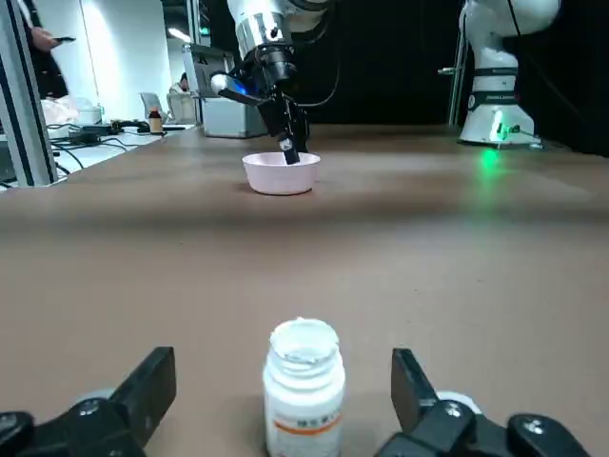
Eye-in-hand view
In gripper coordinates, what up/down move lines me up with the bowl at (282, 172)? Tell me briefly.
Go 0.089m up.
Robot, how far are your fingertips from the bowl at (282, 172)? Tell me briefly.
The bowl at (282, 172) sits 0.394m from the gripper's fingertips.
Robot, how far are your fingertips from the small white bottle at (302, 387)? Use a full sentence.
The small white bottle at (302, 387) sits 0.019m from the gripper's fingertips.
